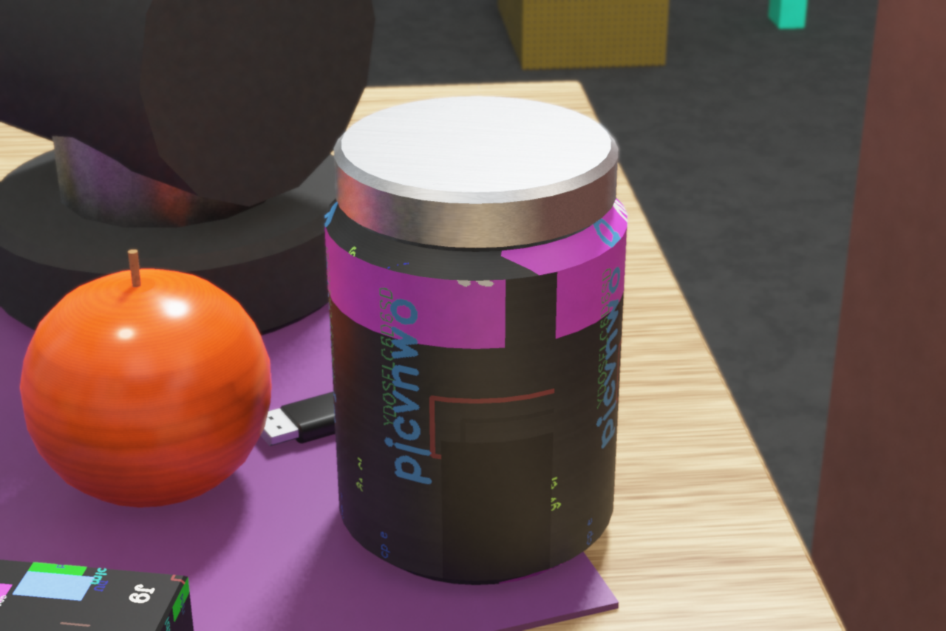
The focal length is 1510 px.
Q1. I need to know: is the surface at (456, 17) over 9.5 m from the camera?
A1. nope

Q2. Length of the straight line joining the surface at (456, 17) and the jar at (476, 335)? Round it. Reply in plain English.
A2. I'd say 3.57 m.

Q3. So how far away from us is the jar at (476, 335) in this picture? Round it. Reply in plain English.
A3. The depth is 0.35 m.

Q4. Give me the direct distance from the surface at (143, 126) to the surface at (372, 69). Round it. Reply in plain English.
A4. Just about 3.04 m.

Q5. Camera distance of the surface at (277, 345)? Round it. Reply in plain English.
A5. The surface at (277, 345) sits about 0.51 m away.

Q6. Compute the norm of the vector from the surface at (595, 253) to the surface at (431, 537). Round it. Reply in plain English.
A6. My estimate is 0.08 m.

Q7. Camera distance of the surface at (321, 19)? Round it. Reply in plain English.
A7. It's roughly 0.51 m from the lens.

Q8. which one closer to camera, the surface at (595, 253) or the surface at (372, 69)? Reply in plain English.
A8. The closer one is the surface at (595, 253).

